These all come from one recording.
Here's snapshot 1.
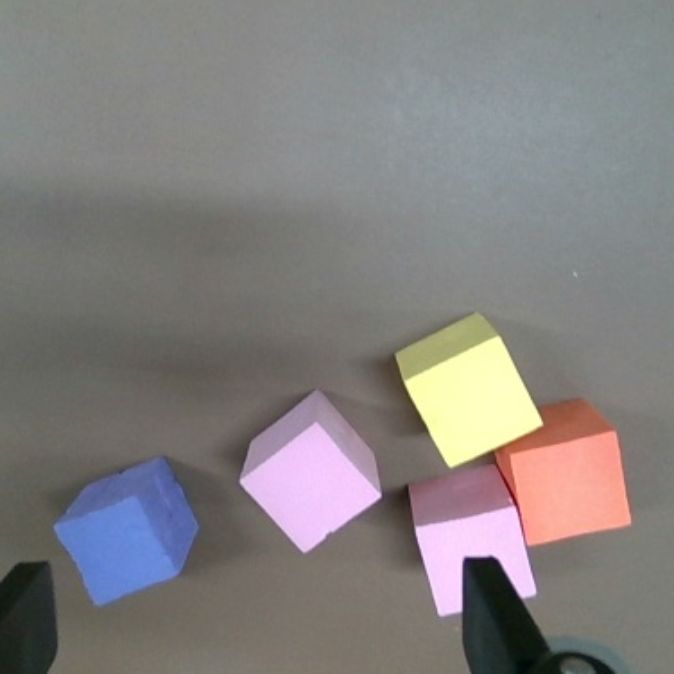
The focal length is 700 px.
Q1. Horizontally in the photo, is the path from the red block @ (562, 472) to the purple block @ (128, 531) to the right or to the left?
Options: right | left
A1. left

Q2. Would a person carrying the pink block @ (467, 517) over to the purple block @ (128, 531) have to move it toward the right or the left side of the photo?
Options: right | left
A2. left

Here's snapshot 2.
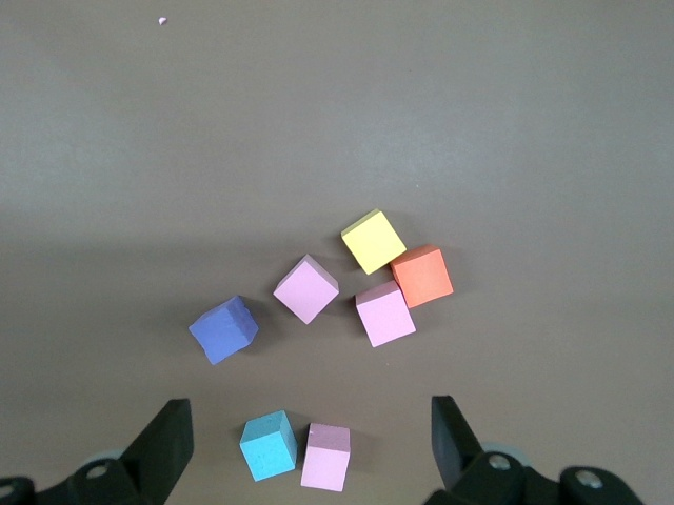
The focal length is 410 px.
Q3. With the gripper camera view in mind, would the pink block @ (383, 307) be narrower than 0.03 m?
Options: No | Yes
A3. No

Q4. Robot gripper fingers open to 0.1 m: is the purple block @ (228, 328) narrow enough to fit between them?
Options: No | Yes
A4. Yes

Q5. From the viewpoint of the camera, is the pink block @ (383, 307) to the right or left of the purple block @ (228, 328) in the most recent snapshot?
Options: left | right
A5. right

